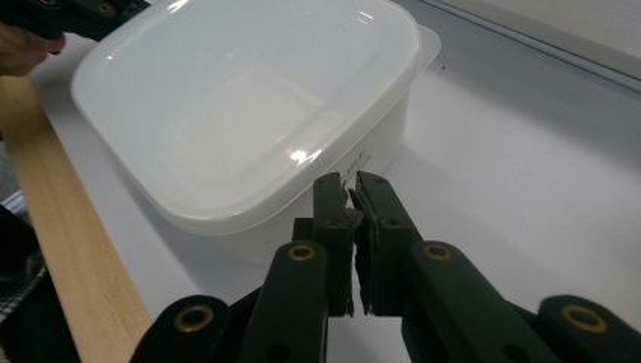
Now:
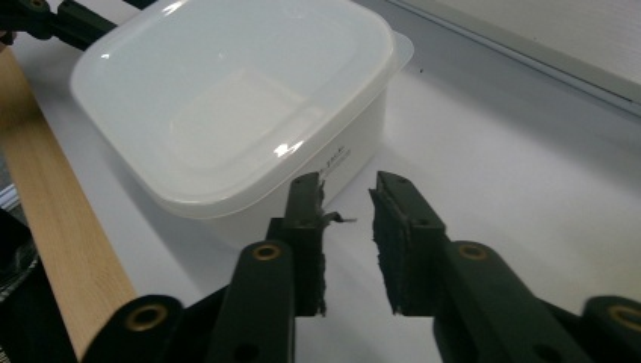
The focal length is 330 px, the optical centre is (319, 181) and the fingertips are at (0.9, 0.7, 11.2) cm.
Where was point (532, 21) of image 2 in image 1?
[566, 11]
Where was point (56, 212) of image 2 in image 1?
[64, 221]
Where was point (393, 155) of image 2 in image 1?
[415, 158]
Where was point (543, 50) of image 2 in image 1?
[579, 42]
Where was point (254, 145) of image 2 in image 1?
[269, 153]
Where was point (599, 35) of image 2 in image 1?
out of view
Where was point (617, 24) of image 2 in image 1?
out of view
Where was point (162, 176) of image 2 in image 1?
[170, 190]
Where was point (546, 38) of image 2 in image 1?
[582, 29]
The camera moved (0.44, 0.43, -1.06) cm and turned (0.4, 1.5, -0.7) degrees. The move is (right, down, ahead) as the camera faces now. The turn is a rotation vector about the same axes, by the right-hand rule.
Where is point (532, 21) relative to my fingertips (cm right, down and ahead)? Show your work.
Same point in image 1: (566, 11)
Lens distortion: small
With the camera's turn undone = (566, 11) rotated by (-0.4, -1.5, 0.7) degrees = (554, 20)
Disparity in x = 554 - 532 = 22 px
Pixels from centre = 554 - 319 = 235 px
Depth = (focal length * move right - pixels from centre * move ahead) / disparity = (330 * 0.44 - 235 * (-1.06)) / 22 = (145.2 - (-249.1)) / 22 = 394.3 / 22 = 17.9 cm
Right of the camera = (x - centre x) * depth / focal length = (532 - 319) * 17.9 / 330 = 11.6 cm
Down from the camera = (y - centre y) * depth / focal length = (21 - 181) * 17.9 / 330 = -8.7 cm
Offset = (right, down, depth) - fingertips = (11.6, -8.7, 17.9) - (0.9, 0.7, 11.2) = (10.7, -9.4, 6.7) cm
Between the fingers? no
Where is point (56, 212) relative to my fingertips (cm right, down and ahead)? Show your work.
Same point in image 1: (64, 221)
Lens distortion: small
With the camera's turn undone = (64, 221) rotated by (-0.4, -1.5, 0.7) degrees = (49, 221)
Disparity in y = 221 - 212 = 9 px, too small to triangulate
Depth ~ 20.3 cm
Right of the camera ~ -16.4 cm
Down from the camera ~ 2.0 cm
Offset = (right, down, depth) - fingertips = (-16.4, 2.0, 20.3) - (0.9, 0.7, 11.2) = (-17.3, 1.3, 9.1) cm
Between the fingers? no
